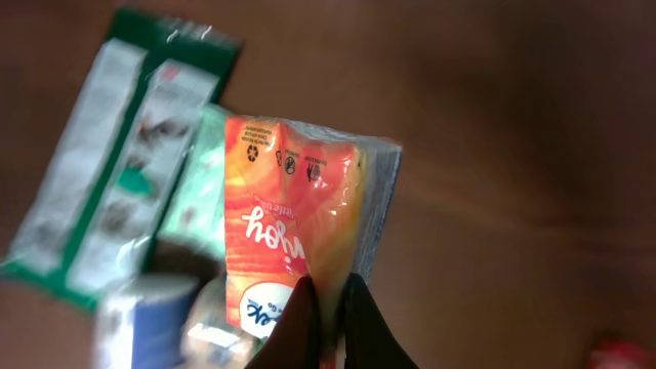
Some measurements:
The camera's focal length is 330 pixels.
Need depth of pixel 460,23 from the camera. No need to be exact. Say it as you would aloud.
Answer: Three hundred thirty-five millimetres
Using depth, how far is pixel 539,228 from pixel 460,23? No need to be exact. Say it as you would aloud.
Answer: Two hundred eighteen millimetres
does the camera sit more than 250 millimetres from pixel 198,191
Answer: Yes
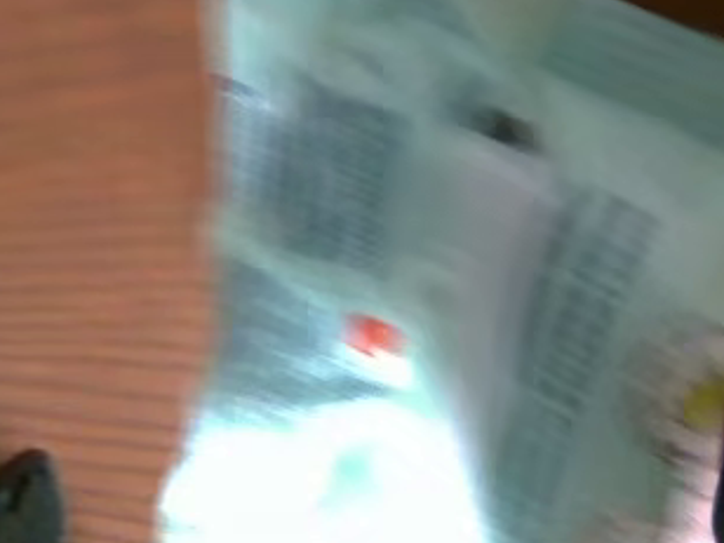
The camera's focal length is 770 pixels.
Need depth of pixel 539,466 from the camera. No need to be exact. Say it as you would aloud.
Answer: Ninety-nine millimetres
Using depth, how far is pixel 238,428 from pixel 417,12? No need to be exact. Say it as you would aloud.
Answer: Seventy millimetres
does the camera sit more than 60 millimetres from pixel 471,161
Answer: Yes
